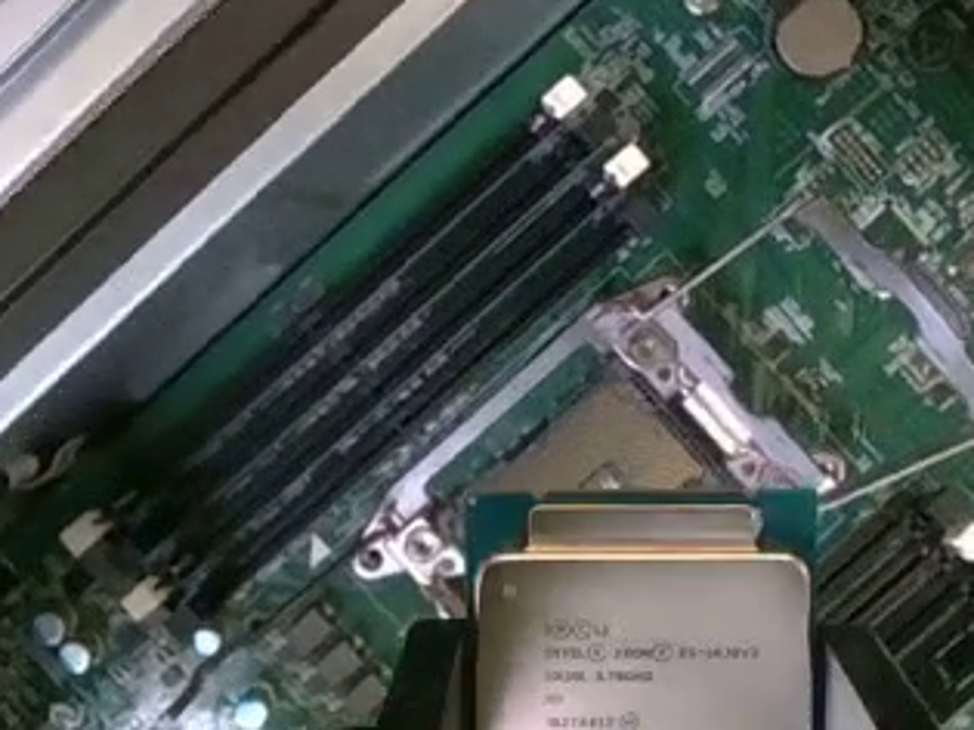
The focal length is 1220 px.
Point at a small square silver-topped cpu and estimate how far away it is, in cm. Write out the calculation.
Pixel: (647, 712)
Edges: (477, 697), (808, 697)
Span in the image = 808 − 477 = 331 px
Physical span ≈ 3.7 cm
Depth = focal length × physical span / span in the image = 1220 × 3.7 / 331 = 13.6 cm
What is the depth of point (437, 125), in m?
0.28
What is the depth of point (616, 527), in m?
0.15
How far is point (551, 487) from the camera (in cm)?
28.4
